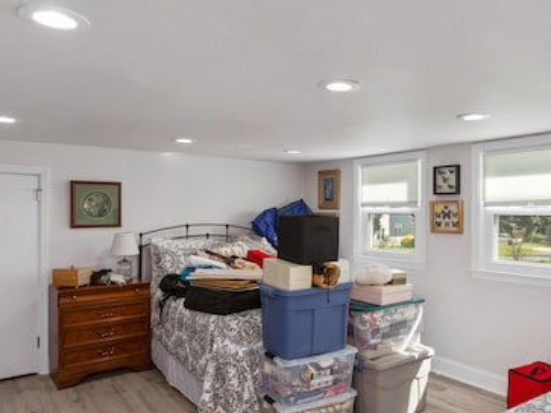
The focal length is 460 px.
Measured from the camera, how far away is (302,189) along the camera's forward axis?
19.3ft

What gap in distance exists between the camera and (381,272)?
347cm

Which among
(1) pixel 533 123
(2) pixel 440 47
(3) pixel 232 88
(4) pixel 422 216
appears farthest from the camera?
(4) pixel 422 216

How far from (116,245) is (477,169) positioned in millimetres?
3329

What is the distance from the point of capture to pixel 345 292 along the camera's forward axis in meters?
3.13

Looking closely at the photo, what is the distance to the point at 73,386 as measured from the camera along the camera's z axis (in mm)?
4117

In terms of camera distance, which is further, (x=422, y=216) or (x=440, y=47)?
(x=422, y=216)

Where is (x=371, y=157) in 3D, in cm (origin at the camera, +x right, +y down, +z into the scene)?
(103, -53, 487)

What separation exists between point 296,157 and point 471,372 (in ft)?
9.12

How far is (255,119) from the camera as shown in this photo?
307 centimetres

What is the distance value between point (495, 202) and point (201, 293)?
2.51 metres

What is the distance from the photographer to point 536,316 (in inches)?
134

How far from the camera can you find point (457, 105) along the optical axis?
253 cm

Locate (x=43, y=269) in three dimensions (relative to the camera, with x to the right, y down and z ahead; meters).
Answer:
(-2.10, 0.58, 4.45)

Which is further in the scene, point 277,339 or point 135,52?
point 277,339

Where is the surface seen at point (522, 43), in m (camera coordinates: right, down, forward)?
(0.89, -0.58, 1.59)

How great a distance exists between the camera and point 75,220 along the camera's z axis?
4.52 m

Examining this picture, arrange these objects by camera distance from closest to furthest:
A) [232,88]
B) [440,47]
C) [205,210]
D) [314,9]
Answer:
[314,9], [440,47], [232,88], [205,210]

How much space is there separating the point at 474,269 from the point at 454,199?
639mm

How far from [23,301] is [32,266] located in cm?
32

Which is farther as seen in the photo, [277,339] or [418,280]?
[418,280]

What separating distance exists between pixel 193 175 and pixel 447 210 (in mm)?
2673

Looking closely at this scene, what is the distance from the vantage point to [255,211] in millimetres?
5505
